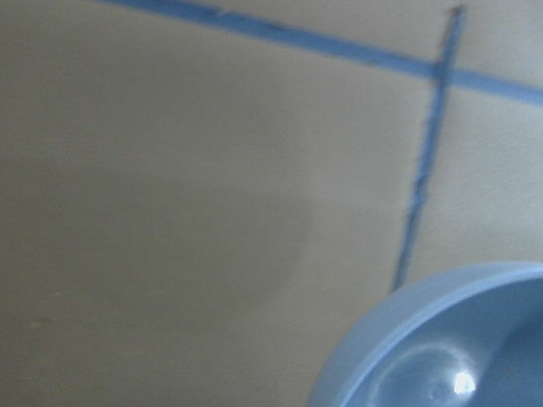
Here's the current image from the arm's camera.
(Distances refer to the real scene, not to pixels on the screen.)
measured distance point (x=289, y=5) to point (x=438, y=266) = 17.3 cm
estimated depth of point (x=391, y=208) = 27.9 cm
more distant of point (x=37, y=138) / point (x=542, y=117) = point (x=542, y=117)
camera depth of point (x=355, y=57) = 26.4 cm
estimated depth of point (x=53, y=202) = 22.9 cm
real distance point (x=391, y=208) to point (x=355, y=57) = 8.7 cm
point (x=289, y=5) vs point (x=438, y=266) farther = point (x=438, y=266)
